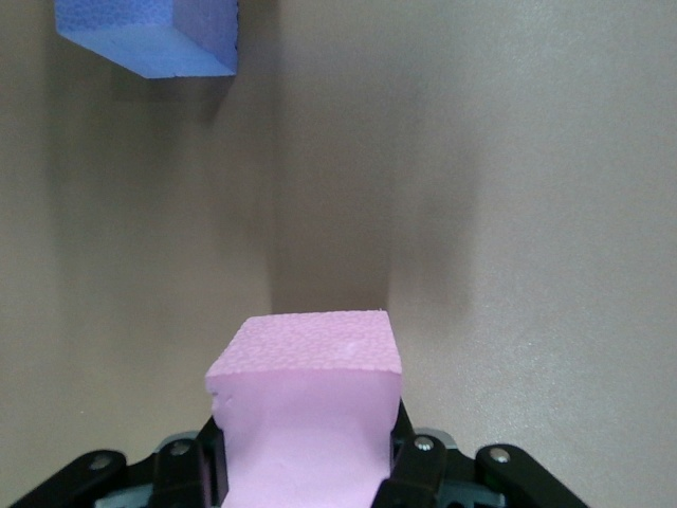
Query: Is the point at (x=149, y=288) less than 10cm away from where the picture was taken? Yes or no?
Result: no
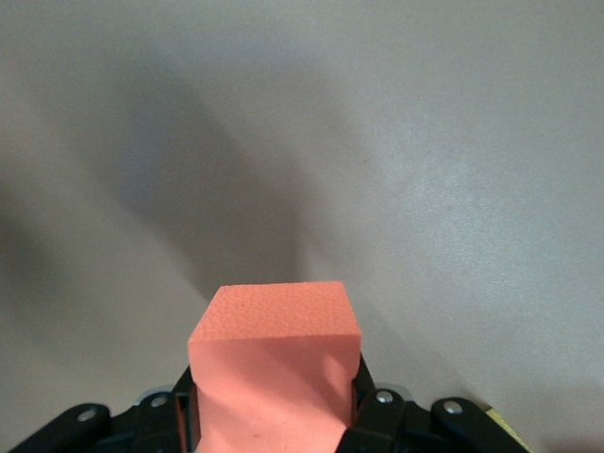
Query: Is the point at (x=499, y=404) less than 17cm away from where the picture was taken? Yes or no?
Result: no
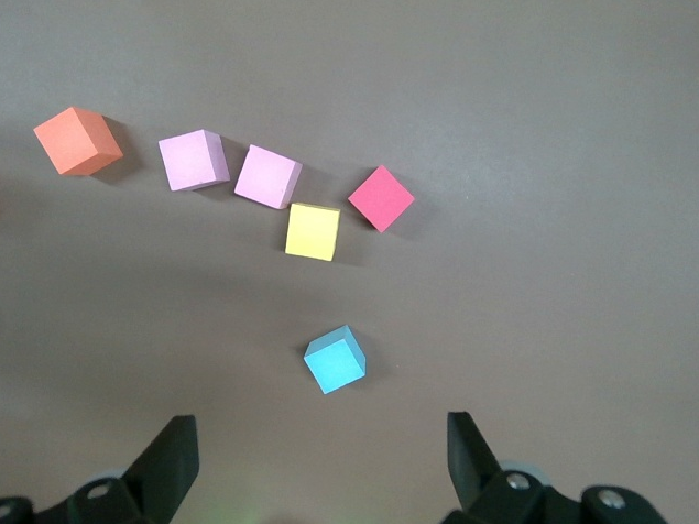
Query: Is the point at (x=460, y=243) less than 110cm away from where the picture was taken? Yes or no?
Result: yes
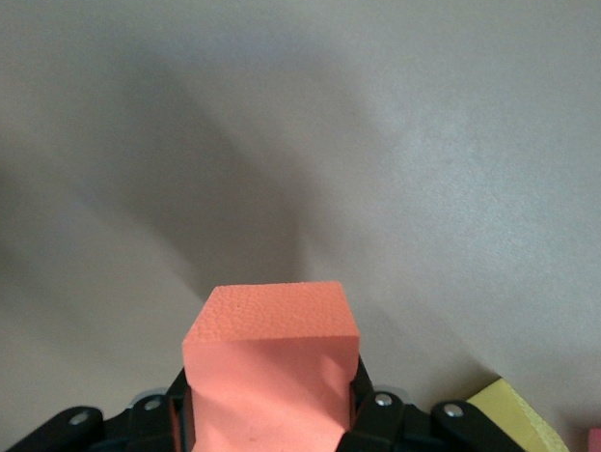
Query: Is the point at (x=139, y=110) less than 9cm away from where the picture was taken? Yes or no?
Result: no
